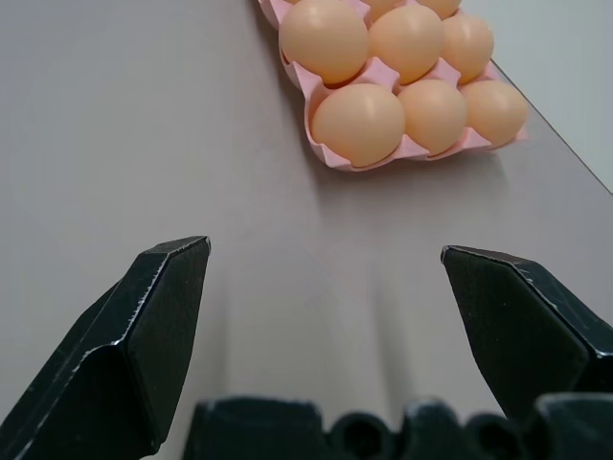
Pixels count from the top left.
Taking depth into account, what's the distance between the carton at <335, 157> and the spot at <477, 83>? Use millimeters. 107mm
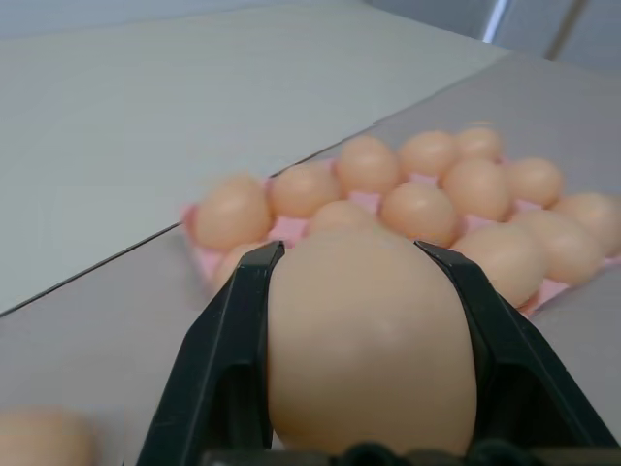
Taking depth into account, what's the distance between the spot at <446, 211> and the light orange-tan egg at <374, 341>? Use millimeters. 151mm
